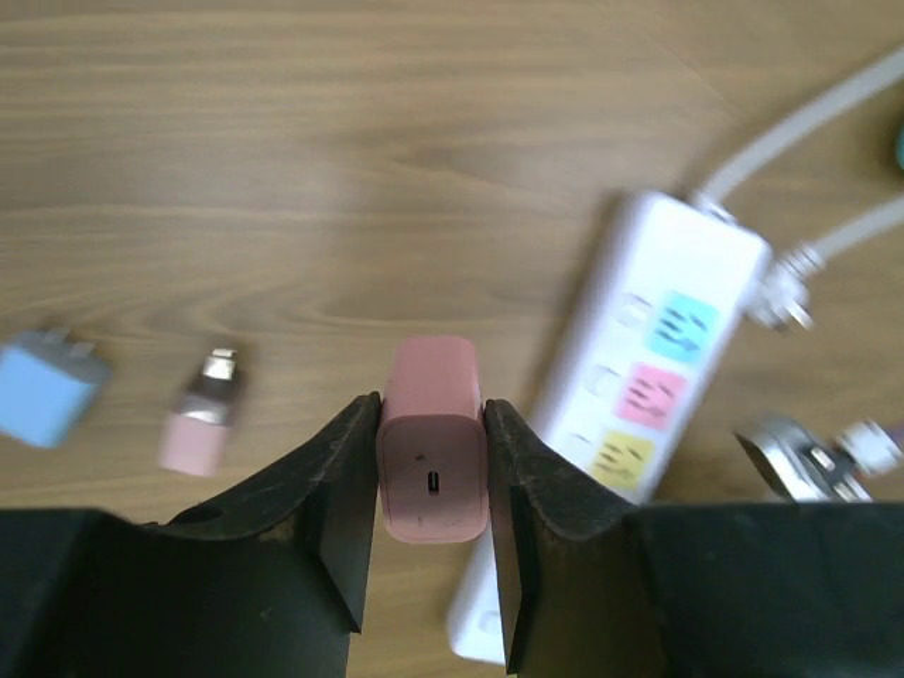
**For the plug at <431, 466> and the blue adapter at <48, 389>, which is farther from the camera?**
blue adapter

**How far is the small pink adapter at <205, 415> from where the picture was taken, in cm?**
26.6

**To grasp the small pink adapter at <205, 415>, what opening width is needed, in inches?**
1.0

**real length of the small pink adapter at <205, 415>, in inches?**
2.6

